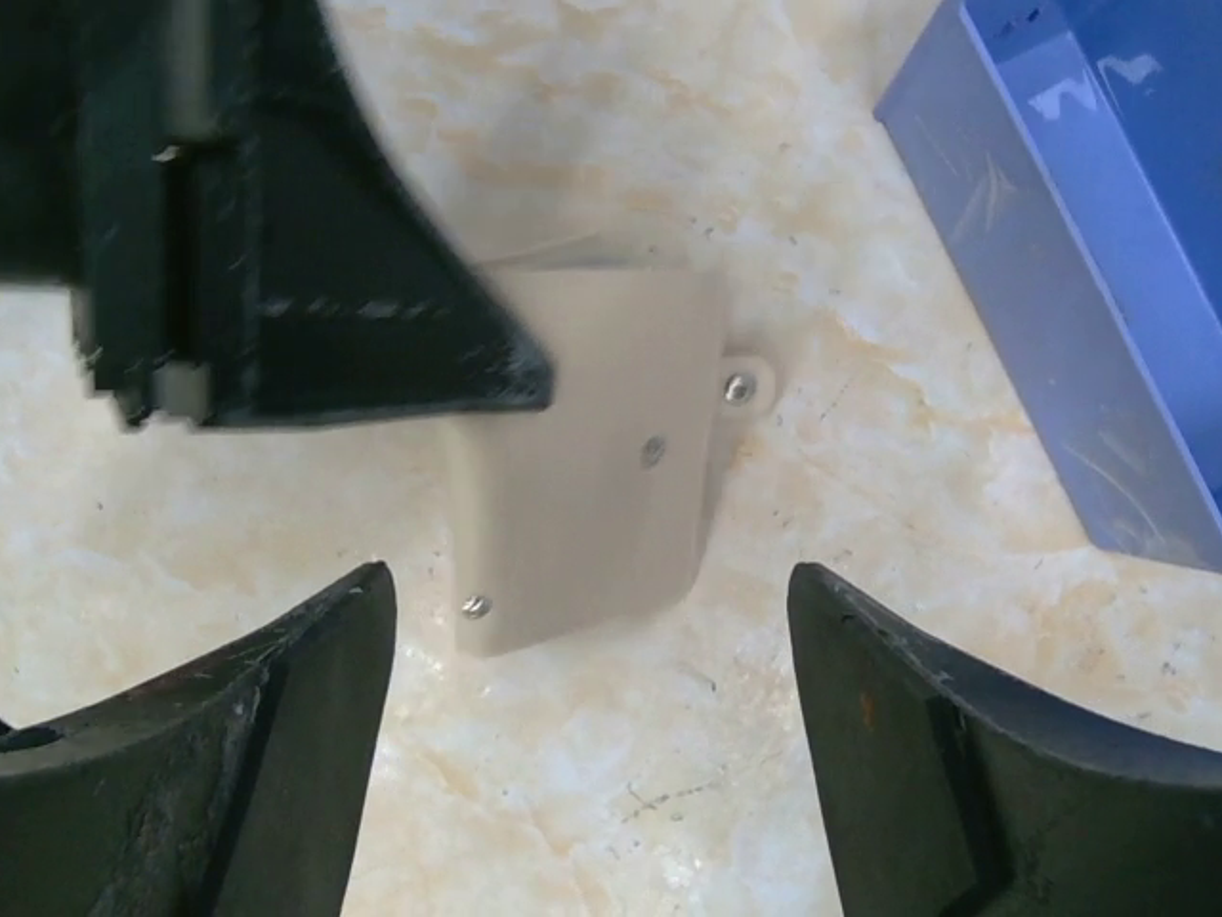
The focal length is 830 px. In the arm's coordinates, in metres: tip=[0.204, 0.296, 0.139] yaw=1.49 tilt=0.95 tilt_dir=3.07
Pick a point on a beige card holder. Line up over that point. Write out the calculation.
Beige card holder: at (577, 476)
Spot straight below the gripper: (603, 558)
Error right in the image ≈ -0.007 m
Error up in the image ≈ 0.023 m
Image right, in the arm's axes = (cos(yaw), sin(yaw)) = (cos(1.49), sin(1.49)) = (0.081, 0.997)
Image up, in the arm's axes = (-sin(yaw), cos(yaw)) = (-0.997, 0.081)
Move = error right × image right + error up × image up = -0.007 × (0.081, 0.997) + 0.023 × (-0.997, 0.081) = (-0.023, -0.005) m
New position = tip + move = (0.204, 0.296) + (-0.023, -0.005) = (0.181, 0.291) m
Length of the move = √((-0.023)² + (-0.005)²) = 0.024 m
Lined up already (within 0.02 m)? 0.024 ≥ 0.02, so no
